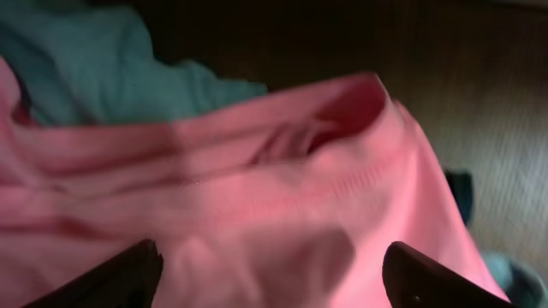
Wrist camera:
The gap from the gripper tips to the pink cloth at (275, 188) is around 0.039 m.
